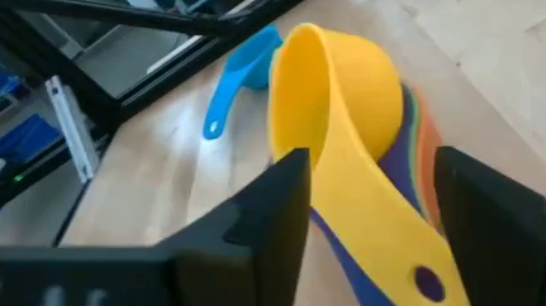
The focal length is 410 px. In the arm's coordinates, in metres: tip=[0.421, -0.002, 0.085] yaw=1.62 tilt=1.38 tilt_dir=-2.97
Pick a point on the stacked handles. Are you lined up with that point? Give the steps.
Stacked handles: pixel (370, 224)
Where the gripper would land, going straight down: (404, 205)
Error right in the picture: about -0.013 m
Error up in the picture: about 0.001 m
Picture right, in the arm's axes = (cos(yaw), sin(yaw)) = (cos(1.62), sin(1.62)) = (-0.049, 0.999)
Picture up, in the arm's axes = (-sin(yaw), cos(yaw)) = (-0.999, -0.049)
Move = error right * picture right + error up * picture up = -0.013 * (-0.049, 0.999) + 0.001 * (-0.999, -0.049) = (0.000, -0.013) m
Goal = tip + move = (0.421, -0.002) + (0.000, -0.013) = (0.421, -0.015) m
Length of the move = sqrt(0.000^2 + (-0.013)^2) = 0.013 m
Lined up (within 0.02 m)? 0.013 < 0.02, so yes
